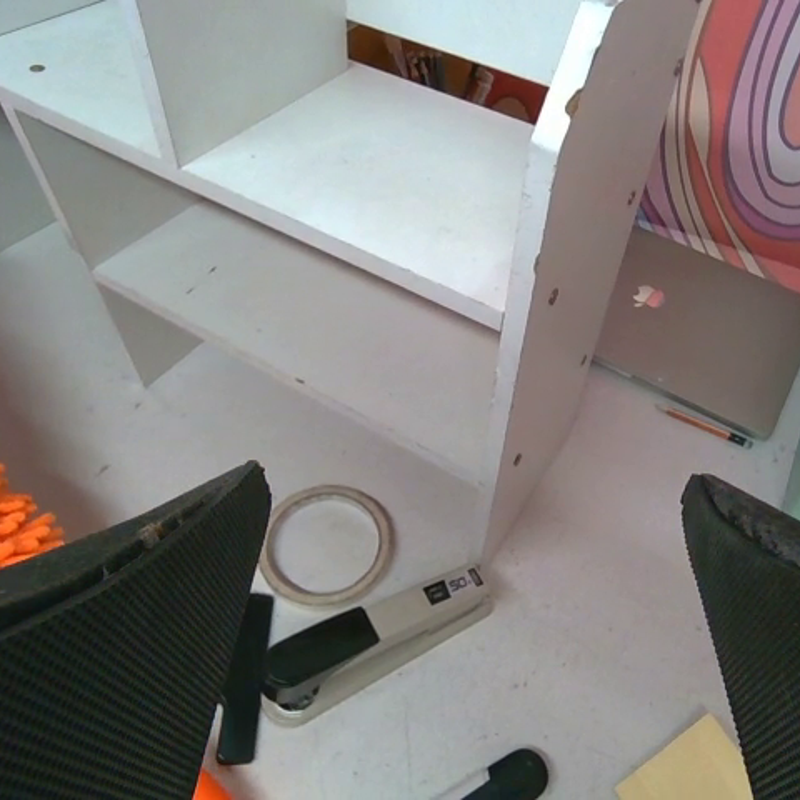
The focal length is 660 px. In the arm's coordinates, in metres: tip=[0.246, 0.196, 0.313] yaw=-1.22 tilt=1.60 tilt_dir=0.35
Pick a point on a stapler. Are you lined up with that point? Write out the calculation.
Stapler: at (315, 667)
Where the gripper would land, going straight down: (442, 786)
Gap right in the image ≈ -0.073 m
Gap up in the image ≈ 0.045 m
Image right, in the arm's axes = (cos(yaw), sin(yaw)) = (cos(-1.22), sin(-1.22)) = (0.344, -0.939)
Image up, in the arm's axes = (-sin(yaw), cos(yaw)) = (0.939, 0.344)
Move = gap right × image right + gap up × image up = -0.073 × (0.344, -0.939) + 0.045 × (0.939, 0.344) = (0.017, 0.084) m
Goal = tip + move = (0.246, 0.196) + (0.017, 0.084) = (0.263, 0.280) m
Distance to move = √(0.017² + 0.084²) = 0.086 m
Lined up (within 0.02 m)? 0.086 ≥ 0.02, so no
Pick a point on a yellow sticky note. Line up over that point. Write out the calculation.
Yellow sticky note: at (702, 765)
Where the gripper would land, going straight down: (442, 786)
Gap right in the image ≈ 0.154 m
Gap up in the image ≈ 0.012 m
Image right, in the arm's axes = (cos(yaw), sin(yaw)) = (cos(-1.22), sin(-1.22)) = (0.344, -0.939)
Image up, in the arm's axes = (-sin(yaw), cos(yaw)) = (0.939, 0.344)
Move = gap right × image right + gap up × image up = 0.154 × (0.344, -0.939) + 0.012 × (0.939, 0.344) = (0.064, -0.140) m
Goal = tip + move = (0.246, 0.196) + (0.064, -0.140) = (0.310, 0.056) m
Distance to move = √(0.064² + (-0.140)²) = 0.154 m
Already lined up (within 0.02 m)? 0.154 ≥ 0.02, so no
